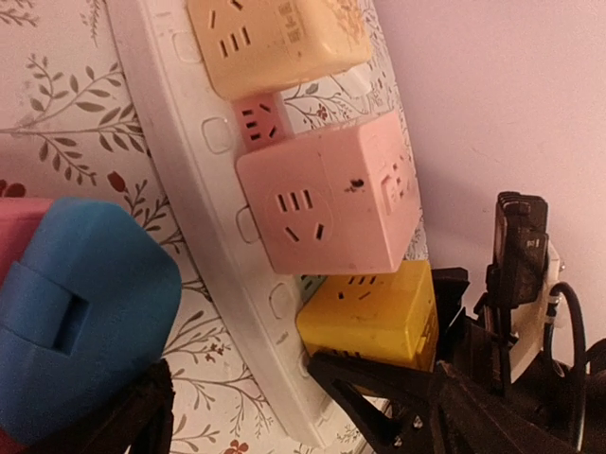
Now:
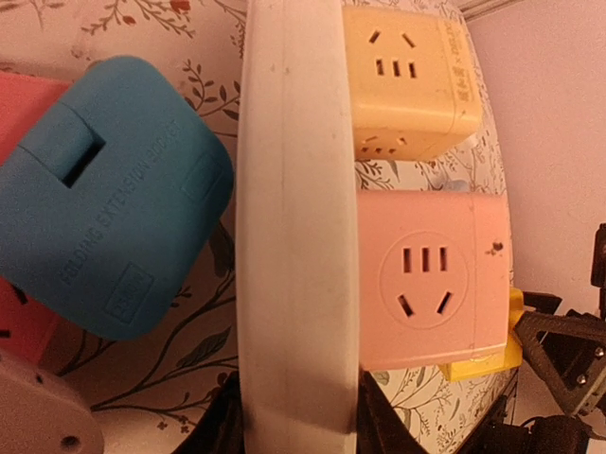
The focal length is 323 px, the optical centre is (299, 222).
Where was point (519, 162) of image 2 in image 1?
[419, 100]
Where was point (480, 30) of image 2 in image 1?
out of view
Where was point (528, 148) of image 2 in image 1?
[428, 86]
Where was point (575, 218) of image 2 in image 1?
[480, 152]
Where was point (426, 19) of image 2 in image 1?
out of view
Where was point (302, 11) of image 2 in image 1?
out of view
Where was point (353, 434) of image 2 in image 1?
moved
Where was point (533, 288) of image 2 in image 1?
[444, 223]
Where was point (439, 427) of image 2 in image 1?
hidden
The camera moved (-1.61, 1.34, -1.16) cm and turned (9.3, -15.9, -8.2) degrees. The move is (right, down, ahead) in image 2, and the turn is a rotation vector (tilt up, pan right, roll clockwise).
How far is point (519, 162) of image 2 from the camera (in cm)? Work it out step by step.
In image 1: (419, 100)
Lens distortion: too large to triangulate
Estimated depth ≈ 48.7 cm
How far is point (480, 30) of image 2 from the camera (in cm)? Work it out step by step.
In image 1: out of view, so can't triangulate
Estimated depth ≈ 52.8 cm
